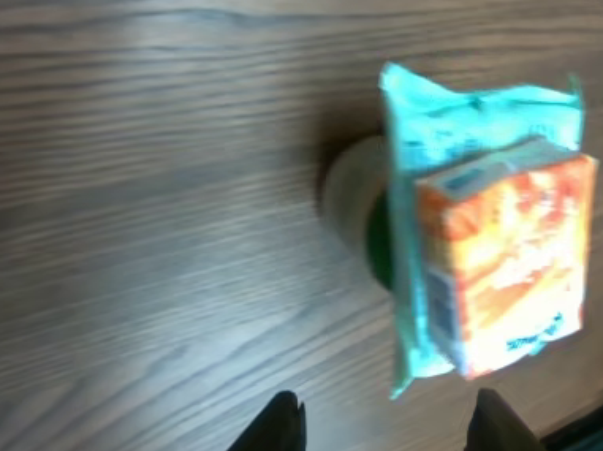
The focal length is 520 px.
[request] Which way, left or right, should the robot turn its wrist to bring the orange tissue packet seen at (505, 203) to the middle of the picture?
[reply] right
[request] If this image were split down the middle into two tiles, which tile would hold the pale green crinkled plastic packet seen at (448, 125), right or left?
[reply] right
